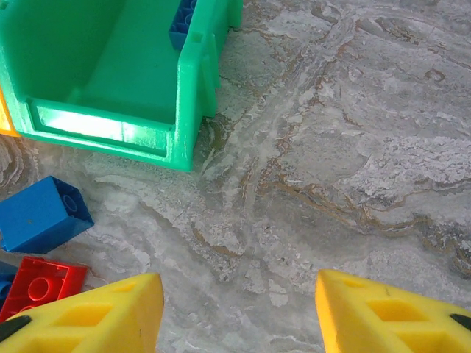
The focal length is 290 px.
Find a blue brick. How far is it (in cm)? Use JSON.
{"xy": [40, 213], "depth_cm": 17.1}
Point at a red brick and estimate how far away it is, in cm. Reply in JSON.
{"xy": [40, 287], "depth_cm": 17.1}
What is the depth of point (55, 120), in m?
0.181
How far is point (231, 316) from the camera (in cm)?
17.8
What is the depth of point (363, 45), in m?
0.238
